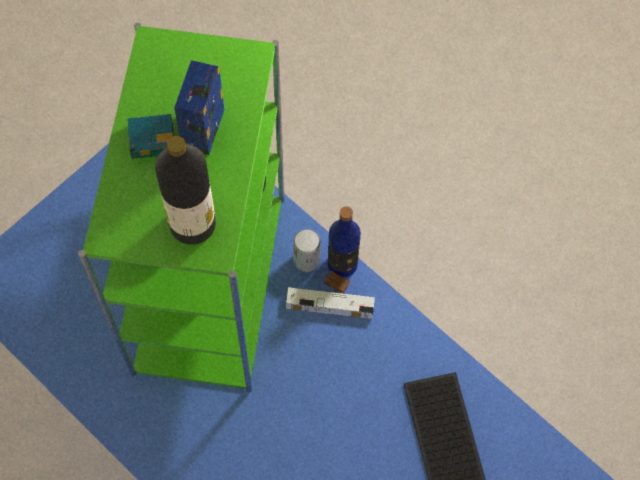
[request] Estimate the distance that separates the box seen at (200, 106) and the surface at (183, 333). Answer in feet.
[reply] Around 2.2 ft.
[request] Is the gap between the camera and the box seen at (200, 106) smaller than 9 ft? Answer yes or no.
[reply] Yes
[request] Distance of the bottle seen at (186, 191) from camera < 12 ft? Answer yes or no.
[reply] Yes
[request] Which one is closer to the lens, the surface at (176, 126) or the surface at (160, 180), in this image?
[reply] The surface at (160, 180) sits closer.
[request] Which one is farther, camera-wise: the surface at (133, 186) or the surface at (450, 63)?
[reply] The farther one is the surface at (450, 63).
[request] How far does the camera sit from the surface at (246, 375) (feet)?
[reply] The surface at (246, 375) sits about 9.1 ft away.
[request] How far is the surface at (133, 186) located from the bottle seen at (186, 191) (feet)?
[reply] About 0.9 ft, straight-line.
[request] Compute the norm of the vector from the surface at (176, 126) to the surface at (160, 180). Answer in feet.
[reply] ~1.1 ft
